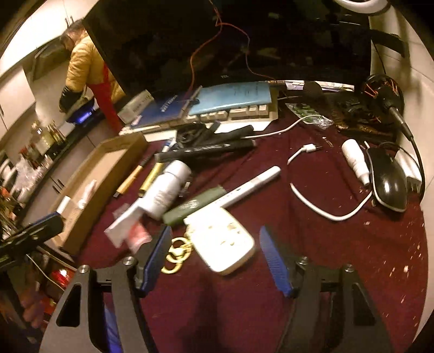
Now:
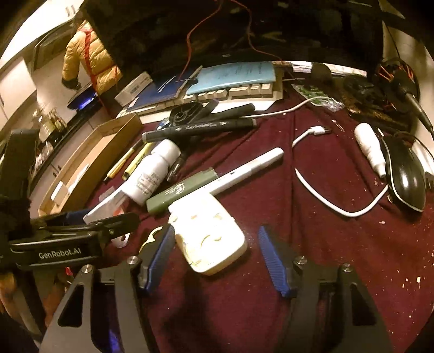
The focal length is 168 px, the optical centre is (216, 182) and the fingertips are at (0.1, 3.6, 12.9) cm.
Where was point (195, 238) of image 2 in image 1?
[212, 244]
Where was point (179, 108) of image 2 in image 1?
[184, 129]
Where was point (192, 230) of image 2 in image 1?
[209, 238]
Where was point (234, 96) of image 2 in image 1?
[234, 117]
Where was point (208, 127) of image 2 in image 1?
[214, 149]
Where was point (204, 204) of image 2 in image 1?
[216, 216]
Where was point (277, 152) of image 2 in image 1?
[275, 170]
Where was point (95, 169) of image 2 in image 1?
[106, 185]
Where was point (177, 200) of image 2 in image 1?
[192, 214]
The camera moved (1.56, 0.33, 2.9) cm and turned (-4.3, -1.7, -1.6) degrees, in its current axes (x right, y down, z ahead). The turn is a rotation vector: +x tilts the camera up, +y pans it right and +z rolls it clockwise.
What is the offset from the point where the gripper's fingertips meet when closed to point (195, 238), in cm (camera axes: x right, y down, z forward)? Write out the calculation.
Same point in image 1: (212, 244)
Lens distortion: small
Without the rotation = (212, 244) rotated by (4.3, 1.7, 1.6) degrees = (216, 230)
Shift in x = 216 - 195 = 21 px
Pixels from centre = 216 - 216 = 0 px
Depth = (focal length · move right - pixels from centre · move ahead) / shift = (168 · 1.56 - 0 · 2.9) / 21 = (262.08 - 0) / 21 = 262.08 / 21 = 12.5 cm
Right of the camera = (x - centre x) · depth / focal length = (195 - 216) · 12.5 / 168 = -1.6 cm
Down from the camera = (y - centre y) · depth / focal length = (238 - 182) · 12.5 / 168 = 4.2 cm
From the fingertips = (right, down, depth) - fingertips = (-1.6, 4.2, 12.5) - (0.1, 3.6, 12.9) = (-1.7, 0.6, -0.4) cm
Between the fingers? yes
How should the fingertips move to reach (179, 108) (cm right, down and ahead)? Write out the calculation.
Same point in image 1: (184, 129)
Lens distortion: too large to triangulate
Estimated depth ≈ 26.9 cm
Right of the camera ≈ -6.4 cm
Down from the camera ≈ -13.0 cm
From the fingertips = (right, down, depth) - fingertips = (-6.4, -13.0, 26.9) - (0.1, 3.6, 12.9) = (-6.5, -16.6, 14.0) cm
Between the fingers? no
